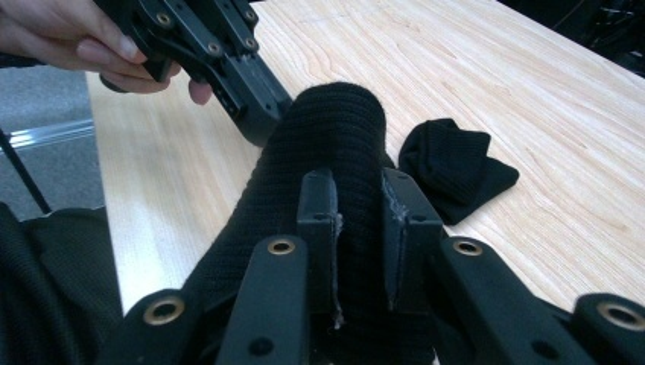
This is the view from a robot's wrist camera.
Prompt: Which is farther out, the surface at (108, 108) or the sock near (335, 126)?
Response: The surface at (108, 108) is more distant.

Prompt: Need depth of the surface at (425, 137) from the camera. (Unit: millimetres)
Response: Depth: 271 millimetres.

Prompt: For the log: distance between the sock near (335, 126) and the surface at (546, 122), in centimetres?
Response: About 33.4 centimetres apart.

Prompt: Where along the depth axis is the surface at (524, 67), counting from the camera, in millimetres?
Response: Roughly 409 millimetres.

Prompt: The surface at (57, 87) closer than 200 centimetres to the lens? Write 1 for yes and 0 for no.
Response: 1

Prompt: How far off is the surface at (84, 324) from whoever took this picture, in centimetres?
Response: Close to 21.9 centimetres.

